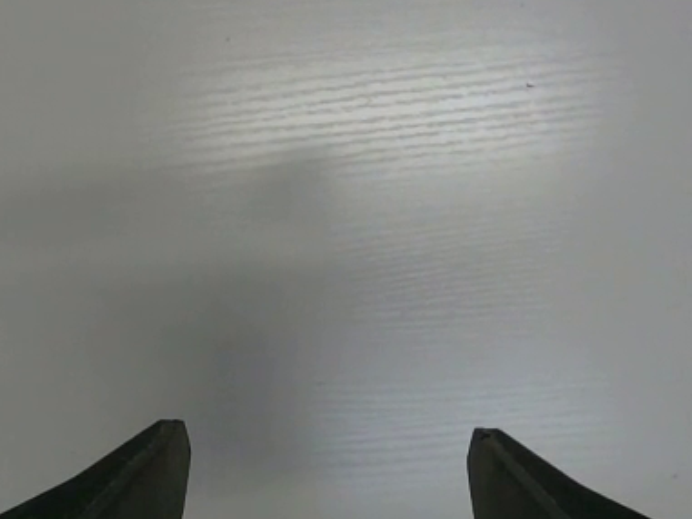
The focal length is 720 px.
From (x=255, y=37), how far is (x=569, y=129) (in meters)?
0.135

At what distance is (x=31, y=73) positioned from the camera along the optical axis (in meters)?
0.290

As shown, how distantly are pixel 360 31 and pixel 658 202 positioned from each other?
146 mm

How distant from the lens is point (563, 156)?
308 mm

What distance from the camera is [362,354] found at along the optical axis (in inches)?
12.35

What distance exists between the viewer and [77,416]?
309 mm

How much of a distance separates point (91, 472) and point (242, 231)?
0.202 meters

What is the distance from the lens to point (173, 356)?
30.8 centimetres

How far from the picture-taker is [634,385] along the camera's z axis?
1.064ft

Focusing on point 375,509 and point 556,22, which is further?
point 375,509

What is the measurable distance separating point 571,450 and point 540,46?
0.179m

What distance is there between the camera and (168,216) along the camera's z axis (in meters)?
0.300

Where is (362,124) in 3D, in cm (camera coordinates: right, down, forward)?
(0.7, -5.5, 30.1)

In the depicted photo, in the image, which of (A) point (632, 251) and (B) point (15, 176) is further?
(A) point (632, 251)

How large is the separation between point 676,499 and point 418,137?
0.212 meters

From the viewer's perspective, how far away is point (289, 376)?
313 mm

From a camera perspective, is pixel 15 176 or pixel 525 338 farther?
pixel 525 338

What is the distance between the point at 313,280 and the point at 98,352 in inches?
3.87

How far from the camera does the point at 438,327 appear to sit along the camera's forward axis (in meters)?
0.314

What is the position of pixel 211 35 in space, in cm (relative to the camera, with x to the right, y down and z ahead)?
(-5.3, -8.8, 29.3)

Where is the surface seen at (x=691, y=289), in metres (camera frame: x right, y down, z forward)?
(0.154, 0.014, 0.320)
